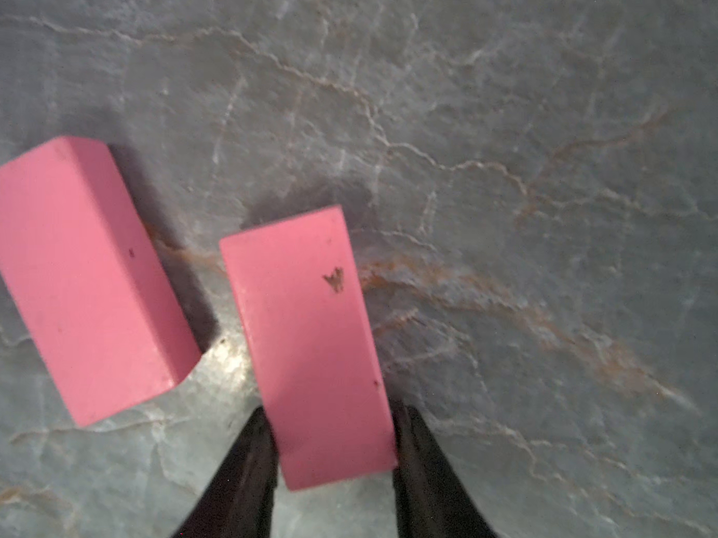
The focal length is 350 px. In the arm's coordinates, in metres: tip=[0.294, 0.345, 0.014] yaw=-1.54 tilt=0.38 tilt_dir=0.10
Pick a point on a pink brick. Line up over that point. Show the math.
Pink brick: pixel (53, 209)
Where the gripper would land: (331, 433)
Offset right in the picture ≈ -0.062 m
Offset up in the picture ≈ 0.056 m
Picture right, in the arm's axes = (cos(yaw), sin(yaw)) = (cos(-1.54), sin(-1.54)) = (0.031, -1.000)
Picture up, in the arm's axes = (-sin(yaw), cos(yaw)) = (1.000, 0.031)
Move = offset right · picture right + offset up · picture up = -0.062 · (0.031, -1.000) + 0.056 · (1.000, 0.031) = (0.054, 0.064) m
Goal = tip + move = (0.294, 0.345) + (0.054, 0.064) = (0.348, 0.409) m
Distance to move = √(0.054² + 0.064²) = 0.084 m
Already lined up (within 0.02 m)? 0.084 ≥ 0.02, so no
